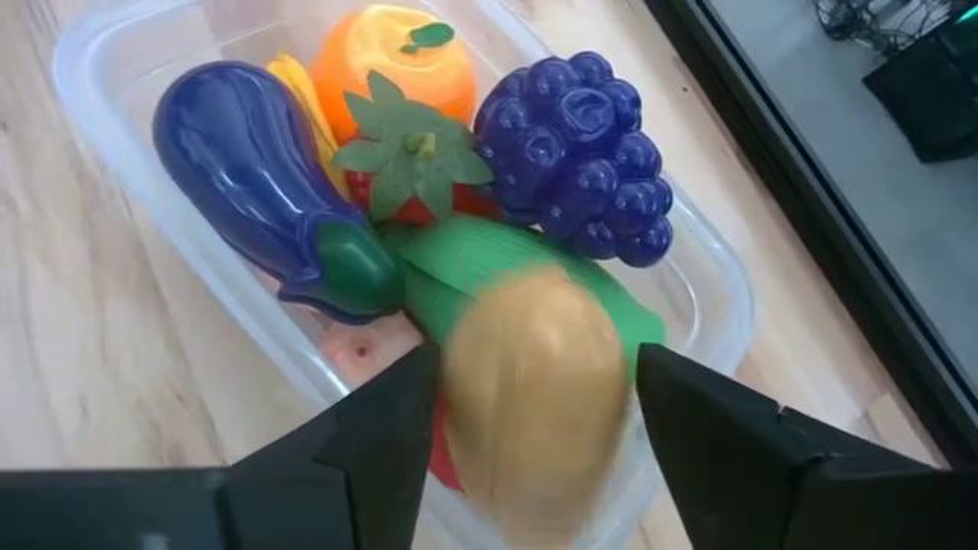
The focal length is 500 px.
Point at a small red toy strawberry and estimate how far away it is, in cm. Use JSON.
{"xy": [416, 168], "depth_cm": 12.4}
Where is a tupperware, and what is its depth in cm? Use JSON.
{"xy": [133, 40], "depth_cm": 17.0}
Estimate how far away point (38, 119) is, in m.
0.151
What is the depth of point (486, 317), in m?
0.104
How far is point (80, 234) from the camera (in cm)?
14.4
